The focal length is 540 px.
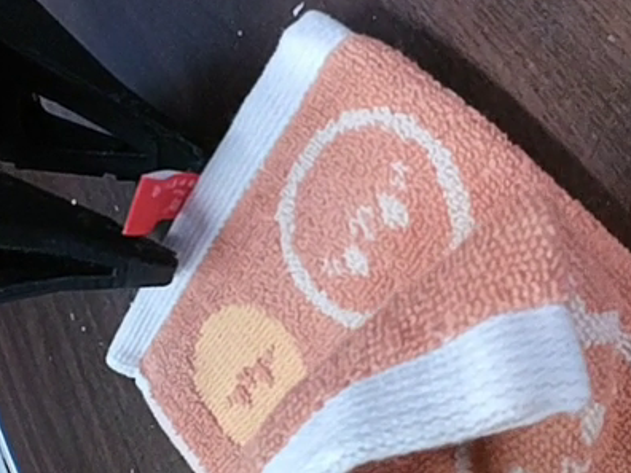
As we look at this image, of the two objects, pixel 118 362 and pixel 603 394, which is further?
pixel 118 362

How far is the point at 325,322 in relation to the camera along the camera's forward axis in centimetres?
12.8

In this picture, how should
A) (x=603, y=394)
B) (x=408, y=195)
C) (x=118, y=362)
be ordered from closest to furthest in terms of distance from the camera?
(x=603, y=394) → (x=408, y=195) → (x=118, y=362)

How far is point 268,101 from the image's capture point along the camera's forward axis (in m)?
0.128

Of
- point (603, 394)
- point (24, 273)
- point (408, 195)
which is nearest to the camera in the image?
point (603, 394)

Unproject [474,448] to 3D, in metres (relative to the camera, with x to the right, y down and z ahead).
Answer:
(0.030, 0.039, 0.093)

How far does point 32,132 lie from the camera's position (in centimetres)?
15.3

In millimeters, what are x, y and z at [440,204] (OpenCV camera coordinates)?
(25, -6, 105)

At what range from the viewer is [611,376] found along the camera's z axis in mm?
79

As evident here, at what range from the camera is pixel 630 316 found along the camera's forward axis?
80 millimetres

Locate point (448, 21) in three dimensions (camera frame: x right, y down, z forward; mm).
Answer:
(31, -49, 114)

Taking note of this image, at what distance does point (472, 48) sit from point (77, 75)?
0.098 meters

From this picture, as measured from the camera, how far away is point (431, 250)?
0.354 feet

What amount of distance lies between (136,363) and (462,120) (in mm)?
126

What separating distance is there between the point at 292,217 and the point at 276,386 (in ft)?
0.148

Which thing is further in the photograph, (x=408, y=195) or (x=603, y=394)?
(x=408, y=195)

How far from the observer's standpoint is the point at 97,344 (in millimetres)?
200

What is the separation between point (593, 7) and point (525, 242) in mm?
60

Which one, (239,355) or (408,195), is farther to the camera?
(239,355)

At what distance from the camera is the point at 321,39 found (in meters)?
0.118

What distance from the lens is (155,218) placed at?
0.484 feet

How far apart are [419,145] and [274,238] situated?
46mm

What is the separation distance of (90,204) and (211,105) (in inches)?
2.97
